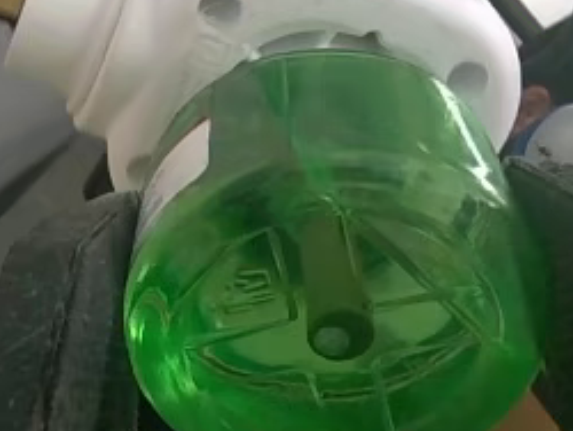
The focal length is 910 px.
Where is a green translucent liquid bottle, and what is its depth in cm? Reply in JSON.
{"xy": [335, 290], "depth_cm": 9.2}
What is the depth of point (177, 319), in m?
0.09
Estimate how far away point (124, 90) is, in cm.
13.9
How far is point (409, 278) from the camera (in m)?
0.09
